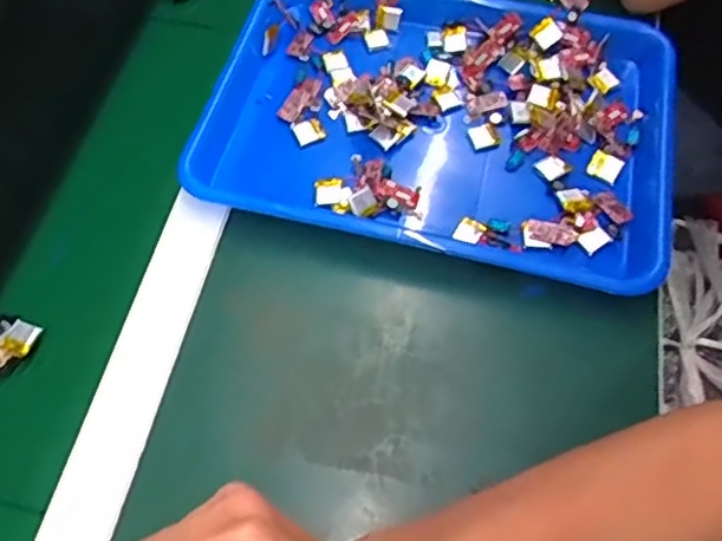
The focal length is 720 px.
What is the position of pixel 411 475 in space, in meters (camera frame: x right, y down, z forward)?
(0.029, 0.119, 0.425)

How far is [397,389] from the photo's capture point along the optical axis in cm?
44.6

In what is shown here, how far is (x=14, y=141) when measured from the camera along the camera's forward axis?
116.0 centimetres

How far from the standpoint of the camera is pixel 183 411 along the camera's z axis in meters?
0.434

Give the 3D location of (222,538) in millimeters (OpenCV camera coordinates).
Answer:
(-59, 113, 305)

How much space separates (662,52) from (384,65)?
8.27 inches

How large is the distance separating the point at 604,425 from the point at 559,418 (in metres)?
0.027

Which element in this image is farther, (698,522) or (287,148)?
(287,148)

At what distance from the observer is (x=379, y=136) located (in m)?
0.531

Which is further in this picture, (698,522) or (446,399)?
(446,399)

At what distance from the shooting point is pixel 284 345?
461 mm

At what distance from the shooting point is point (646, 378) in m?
0.468

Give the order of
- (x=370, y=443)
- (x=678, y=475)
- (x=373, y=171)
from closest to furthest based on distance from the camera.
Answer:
(x=678, y=475) → (x=370, y=443) → (x=373, y=171)

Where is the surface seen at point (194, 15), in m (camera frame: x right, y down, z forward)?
(-0.148, -0.226, 0.620)

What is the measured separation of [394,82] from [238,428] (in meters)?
0.286

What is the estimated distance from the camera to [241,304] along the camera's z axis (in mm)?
472

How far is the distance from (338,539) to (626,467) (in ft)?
0.526

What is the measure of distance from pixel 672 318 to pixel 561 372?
371 mm

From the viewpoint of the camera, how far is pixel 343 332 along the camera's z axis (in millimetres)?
469

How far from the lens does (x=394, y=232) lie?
474 millimetres

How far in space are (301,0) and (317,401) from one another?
34.8 cm

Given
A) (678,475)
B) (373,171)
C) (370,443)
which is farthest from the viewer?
(373,171)

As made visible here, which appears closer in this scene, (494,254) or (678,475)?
(678,475)
